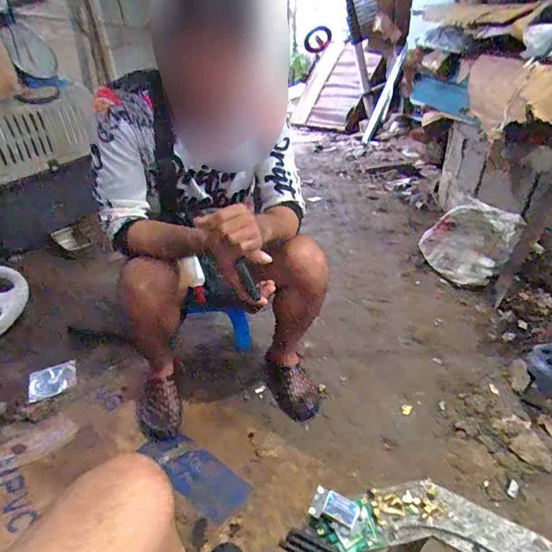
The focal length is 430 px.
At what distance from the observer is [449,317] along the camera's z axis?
1539 mm

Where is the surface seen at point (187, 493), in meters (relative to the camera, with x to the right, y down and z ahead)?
(-0.200, 0.495, 0.972)

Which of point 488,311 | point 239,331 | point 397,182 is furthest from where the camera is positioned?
point 397,182

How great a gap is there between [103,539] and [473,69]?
7.068 feet

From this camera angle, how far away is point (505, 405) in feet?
4.052

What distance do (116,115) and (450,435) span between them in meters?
1.110

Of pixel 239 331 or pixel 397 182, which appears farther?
pixel 397 182

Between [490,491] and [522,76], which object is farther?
[522,76]

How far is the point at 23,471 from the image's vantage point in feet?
3.189

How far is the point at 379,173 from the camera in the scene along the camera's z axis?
262.7cm

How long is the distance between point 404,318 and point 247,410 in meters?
0.673

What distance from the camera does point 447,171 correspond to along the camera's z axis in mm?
2106

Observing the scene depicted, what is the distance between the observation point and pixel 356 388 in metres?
1.265

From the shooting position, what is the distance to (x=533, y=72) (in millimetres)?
1531

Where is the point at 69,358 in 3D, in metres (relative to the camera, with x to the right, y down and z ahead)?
(-0.599, 0.241, 1.241)

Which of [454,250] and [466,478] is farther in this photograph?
[454,250]

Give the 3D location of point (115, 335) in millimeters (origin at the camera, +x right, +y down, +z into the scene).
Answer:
(-462, 172, 1231)

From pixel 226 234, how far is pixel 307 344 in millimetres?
738

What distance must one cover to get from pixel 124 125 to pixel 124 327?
60.8 cm

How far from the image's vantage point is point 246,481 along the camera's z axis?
39.61 inches

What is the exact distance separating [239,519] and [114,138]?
826 millimetres

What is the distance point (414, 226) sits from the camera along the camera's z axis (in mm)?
2142

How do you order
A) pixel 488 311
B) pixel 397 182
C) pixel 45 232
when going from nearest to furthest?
pixel 45 232
pixel 488 311
pixel 397 182
